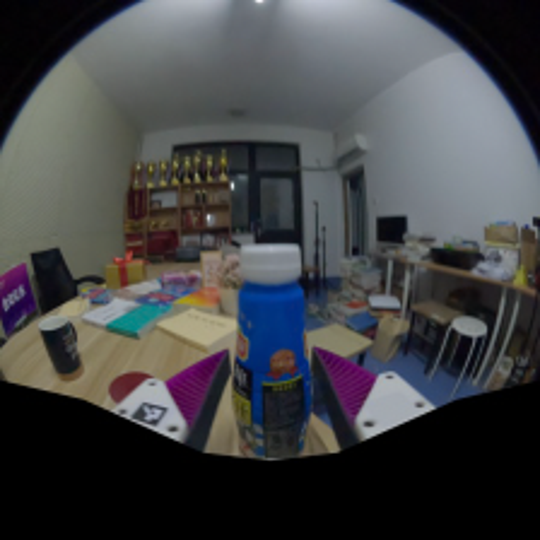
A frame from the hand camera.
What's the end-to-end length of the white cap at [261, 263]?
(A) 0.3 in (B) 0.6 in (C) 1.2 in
(C) 1.2 in
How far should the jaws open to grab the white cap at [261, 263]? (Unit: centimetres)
2.0 cm
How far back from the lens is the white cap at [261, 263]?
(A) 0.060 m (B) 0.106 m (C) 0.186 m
(B) 0.106 m
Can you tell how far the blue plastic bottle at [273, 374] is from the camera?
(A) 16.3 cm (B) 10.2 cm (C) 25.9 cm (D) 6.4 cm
(B) 10.2 cm
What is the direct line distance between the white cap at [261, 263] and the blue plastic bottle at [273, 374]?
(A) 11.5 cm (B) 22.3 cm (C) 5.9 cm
(C) 5.9 cm
